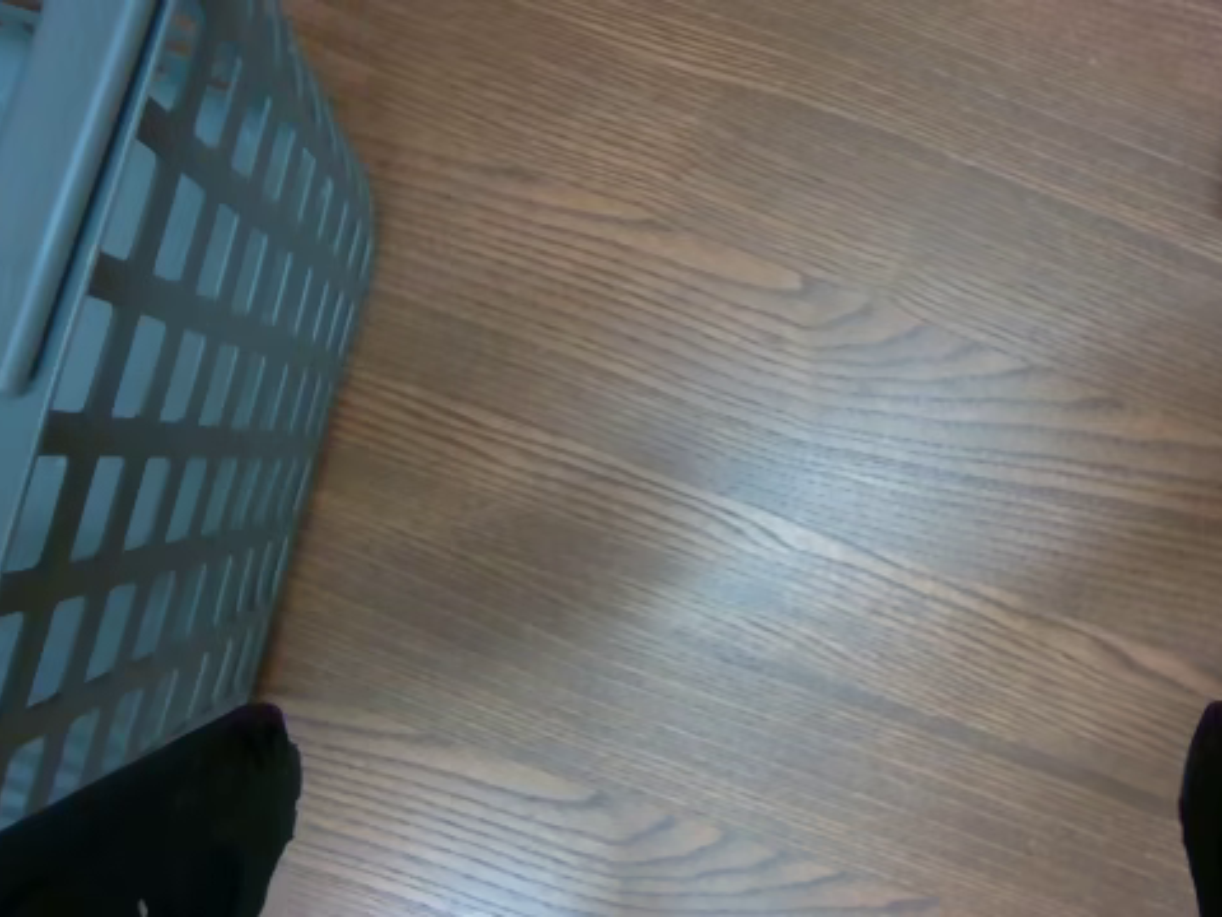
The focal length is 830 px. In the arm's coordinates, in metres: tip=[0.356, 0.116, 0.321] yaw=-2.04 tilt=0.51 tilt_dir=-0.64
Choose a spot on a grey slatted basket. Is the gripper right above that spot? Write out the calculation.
Grey slatted basket: pixel (166, 289)
Going straight down, the gripper lands at: (637, 555)
Offset right in the picture ≈ -0.124 m
Offset up in the picture ≈ 0.082 m
Picture right, in the arm's axes = (cos(yaw), sin(yaw)) = (cos(-2.04), sin(-2.04)) = (-0.452, -0.892)
Picture up, in the arm's axes = (-sin(yaw), cos(yaw)) = (0.892, -0.452)
Move = offset right · picture right + offset up · picture up = -0.124 · (-0.452, -0.892) + 0.082 · (0.892, -0.452) = (0.129, 0.074) m
Goal = tip + move = (0.356, 0.116) + (0.129, 0.074) = (0.485, 0.190) m
Distance to move = √(0.129² + 0.074²) = 0.149 m
Lined up (within 0.02 m)? 0.149 ≥ 0.02, so no
